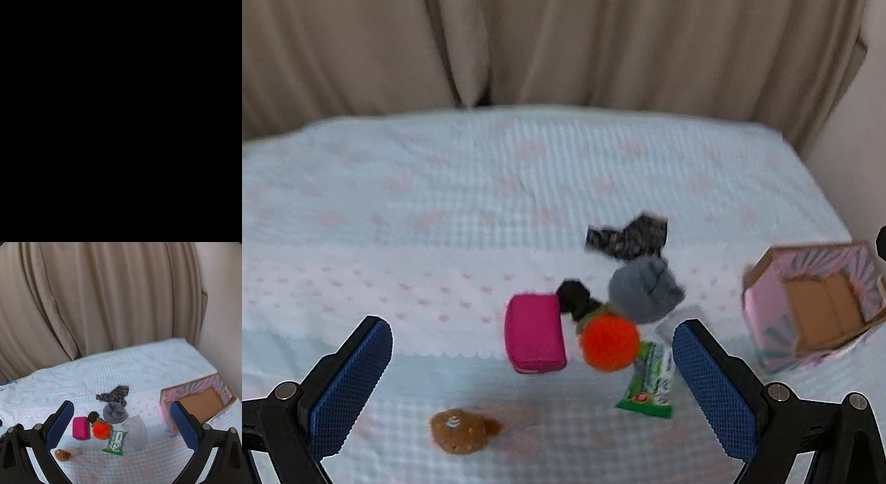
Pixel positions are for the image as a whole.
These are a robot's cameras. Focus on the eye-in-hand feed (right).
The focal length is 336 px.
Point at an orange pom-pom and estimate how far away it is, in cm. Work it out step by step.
Location: (609, 343)
Endpoints: (593, 369), (623, 318)
Span in pixels = √((623 - 593)² + (369 - 318)²) = 59 px
Real span ≈ 7.6 cm
Distance = focal length · real span / span in pixels = 336 · 7.6 / 59 = 43.3 cm
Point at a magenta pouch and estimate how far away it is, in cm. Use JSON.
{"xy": [534, 340], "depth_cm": 40.5}
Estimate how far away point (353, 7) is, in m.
0.467
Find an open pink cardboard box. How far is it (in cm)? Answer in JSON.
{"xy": [817, 305], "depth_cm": 42.2}
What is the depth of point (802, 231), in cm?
55.6
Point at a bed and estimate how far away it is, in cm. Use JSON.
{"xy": [371, 229], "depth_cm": 53.8}
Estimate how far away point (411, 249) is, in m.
0.524
